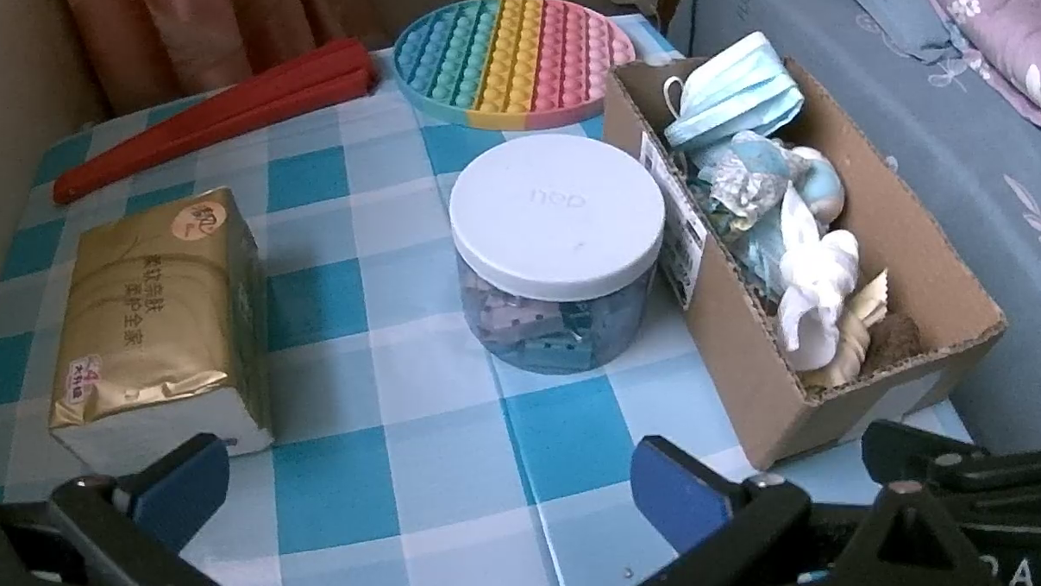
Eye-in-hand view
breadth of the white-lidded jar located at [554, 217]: 3.5 inches
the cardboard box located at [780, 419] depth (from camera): 9.1 inches
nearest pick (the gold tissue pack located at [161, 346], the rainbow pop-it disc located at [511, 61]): The gold tissue pack
